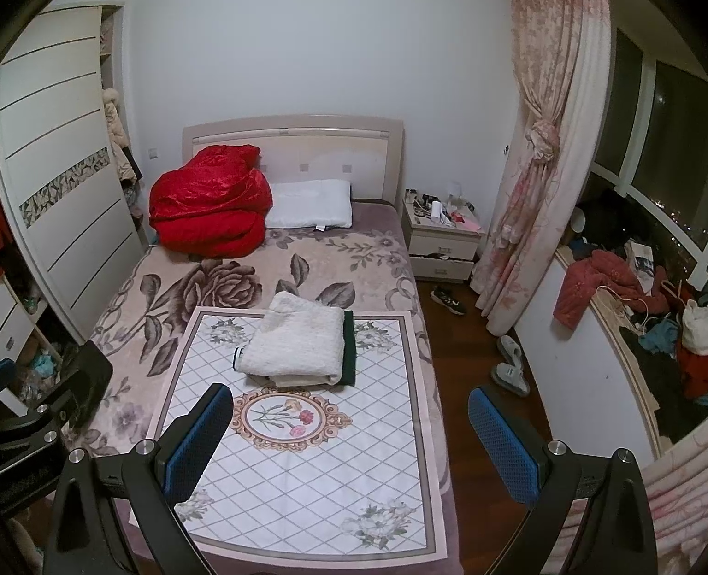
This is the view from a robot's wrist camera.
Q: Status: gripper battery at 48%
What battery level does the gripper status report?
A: The gripper battery is at 48%.
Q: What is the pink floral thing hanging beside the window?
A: A curtain
Q: Would the mat at (306, 457) be farther from the viewpoint than the nightstand at (445, 241)?
A: nope
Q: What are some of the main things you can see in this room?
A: Bed, pillow, nightstand, wardrobe, curtains, shoes, clothes
Q: Please report how much more distance separates the camera from pixel (348, 186) than from pixel (208, 293).
A: Pixel (348, 186) is farther by 0.61 m.
Q: Is it pixel (243, 108) or pixel (472, 174) that's farther from the camera?
A: I'd go with pixel (472, 174).
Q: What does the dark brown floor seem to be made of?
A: Wood, or something wood-look
